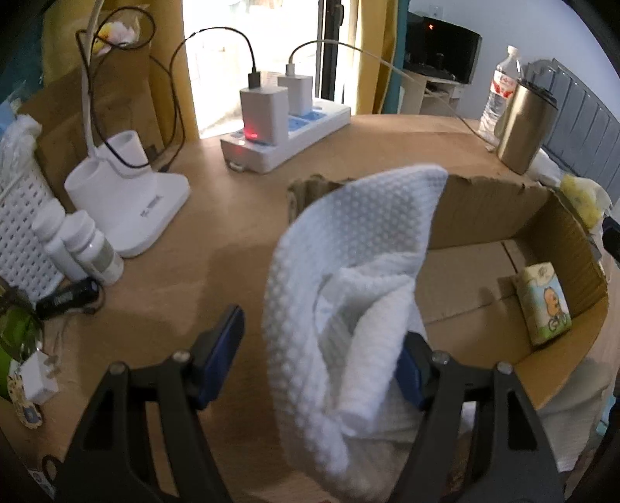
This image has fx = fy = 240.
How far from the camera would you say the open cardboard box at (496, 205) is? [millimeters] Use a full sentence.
The open cardboard box at (496, 205) sits 138mm from the camera.
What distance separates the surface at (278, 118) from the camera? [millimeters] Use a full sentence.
The camera is separated from the surface at (278, 118) by 198mm.
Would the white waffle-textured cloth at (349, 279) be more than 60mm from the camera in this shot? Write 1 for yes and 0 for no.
1
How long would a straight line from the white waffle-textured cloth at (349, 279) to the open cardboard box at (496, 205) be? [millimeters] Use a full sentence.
The distance from the white waffle-textured cloth at (349, 279) to the open cardboard box at (496, 205) is 144mm.
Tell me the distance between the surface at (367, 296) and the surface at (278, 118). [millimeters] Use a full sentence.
The distance separating the surface at (367, 296) and the surface at (278, 118) is roughly 185mm.
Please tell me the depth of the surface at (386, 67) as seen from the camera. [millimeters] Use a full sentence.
In camera coordinates, the surface at (386, 67) has a depth of 709mm.
